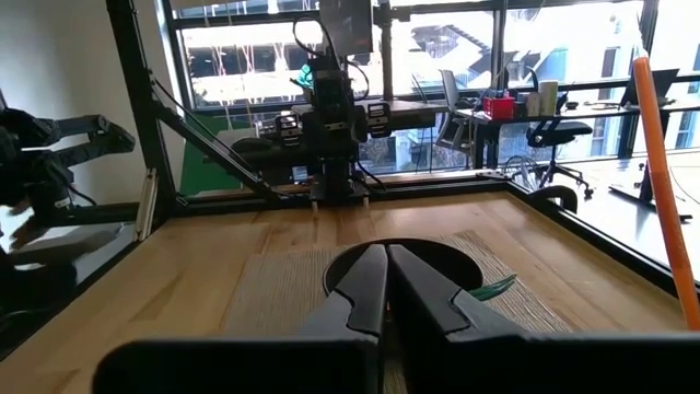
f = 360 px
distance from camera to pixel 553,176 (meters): 3.39
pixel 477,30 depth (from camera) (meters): 3.42
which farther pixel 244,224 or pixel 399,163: pixel 399,163
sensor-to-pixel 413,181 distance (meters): 0.83
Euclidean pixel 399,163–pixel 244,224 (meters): 2.94
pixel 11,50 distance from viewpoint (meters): 2.46
